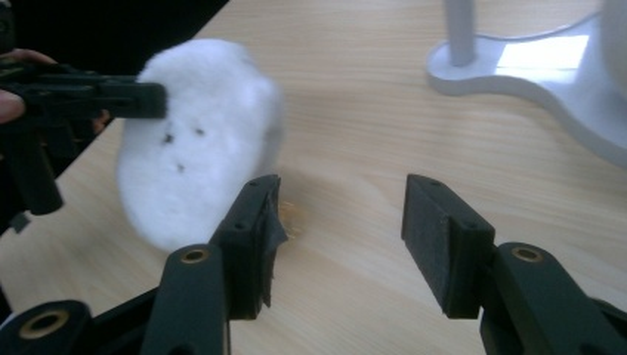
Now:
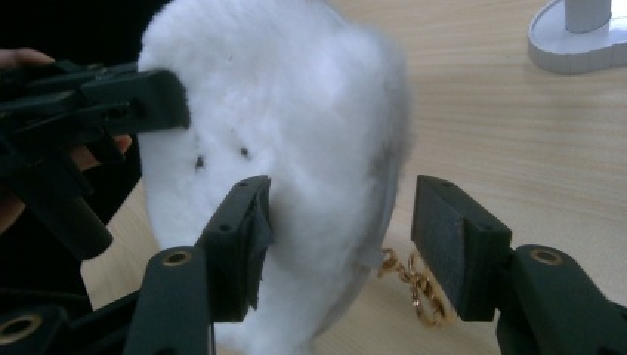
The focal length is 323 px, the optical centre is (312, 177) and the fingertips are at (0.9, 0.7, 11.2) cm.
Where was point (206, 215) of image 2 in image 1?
[167, 170]
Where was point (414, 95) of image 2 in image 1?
[341, 102]
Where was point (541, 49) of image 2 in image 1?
[433, 75]
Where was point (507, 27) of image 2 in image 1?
[415, 57]
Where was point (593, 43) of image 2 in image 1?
[465, 74]
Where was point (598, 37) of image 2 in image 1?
[468, 70]
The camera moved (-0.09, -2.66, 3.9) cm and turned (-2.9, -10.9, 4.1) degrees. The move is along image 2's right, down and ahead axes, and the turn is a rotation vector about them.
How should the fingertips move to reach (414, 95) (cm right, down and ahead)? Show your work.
Same point in image 1: (341, 102)
Lens distortion: small
Without the rotation = (341, 102) rotated by (2.9, 10.9, -4.1) degrees = (399, 77)
Disparity in y = 77 - 95 = -18 px
Pixels from centre = 77 - 177 = -100 px
Depth = (focal length · move down - pixels from centre · move ahead) / disparity = (323 · (-2.66) - (-100) · 3.9) / (-18) = (-859.18 - (-390)) / (-18) = -469.18 / (-18) = 26.1 cm
Right of the camera = (x - centre x) · depth / focal length = (414 - 312) · 26.1 / 323 = 8.2 cm
Down from the camera = (y - centre y) · depth / focal length = (95 - 177) · 26.1 / 323 = -6.6 cm
Offset = (right, down, depth) - fingertips = (8.2, -6.6, 26.1) - (0.9, 0.7, 11.2) = (7.3, -7.3, 14.9) cm
If I closed now, would that point be between the fingertips? no
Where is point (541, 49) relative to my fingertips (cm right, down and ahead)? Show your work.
Same point in image 1: (433, 75)
Lens distortion: small
Without the rotation = (433, 75) rotated by (2.9, 10.9, -4.1) degrees = (503, 34)
Disparity in x = 503 - 541 = -38 px
Pixels from centre = 503 - 312 = 191 px
Depth = (focal length · move right - pixels from centre · move ahead) / disparity = (323 · (-0.09) - 191 · 3.9) / (-38) = (-29.07 - 744.9) / (-38) = -773.97 / (-38) = 20.4 cm
Right of the camera ≈ 14.7 cm
Down from the camera ≈ -8.2 cm
Offset = (right, down, depth) - fingertips = (14.7, -8.2, 20.4) - (0.9, 0.7, 11.2) = (13.8, -8.9, 9.2) cm
If I closed now, would that point be between the fingertips? no
